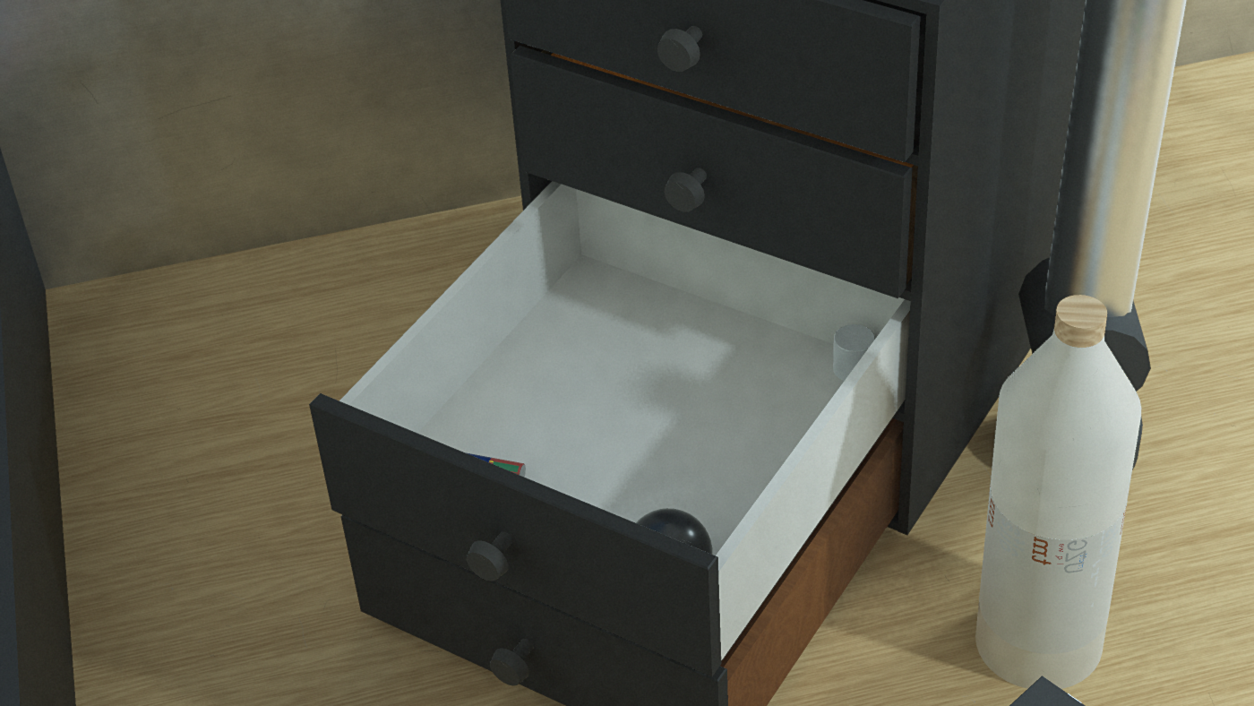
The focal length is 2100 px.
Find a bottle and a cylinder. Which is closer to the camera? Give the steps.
Bottle: pixel (1057, 503), depth: about 131.5 cm
Cylinder: pixel (850, 348), depth: about 147.4 cm
Depths: 131.5 < 147.4
Answer: bottle
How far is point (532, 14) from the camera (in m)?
1.403
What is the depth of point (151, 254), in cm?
181.1
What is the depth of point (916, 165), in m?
1.322
